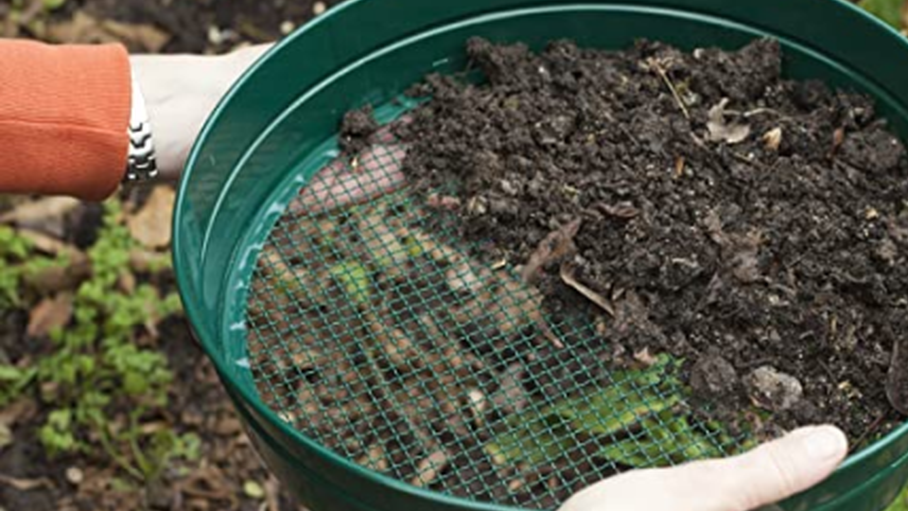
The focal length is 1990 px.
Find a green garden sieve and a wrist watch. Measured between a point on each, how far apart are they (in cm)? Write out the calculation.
Green garden sieve: at (461, 321), depth ≈ 86.8 cm
Wrist watch: at (138, 141), depth ≈ 91.3 cm
Gap in the image plane ≈ 17.2 cm
Depth gap = 91.3 − 86.8 = 4.5 cm
Straight-line distance = √(gap in the image plane² + depth gap²) = √(17.2² + 4.5²) = 17.8 cm
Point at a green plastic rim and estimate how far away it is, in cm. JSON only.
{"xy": [542, 3], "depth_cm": 95.5}
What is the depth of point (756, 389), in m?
0.837
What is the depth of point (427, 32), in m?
0.943
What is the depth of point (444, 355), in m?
0.857
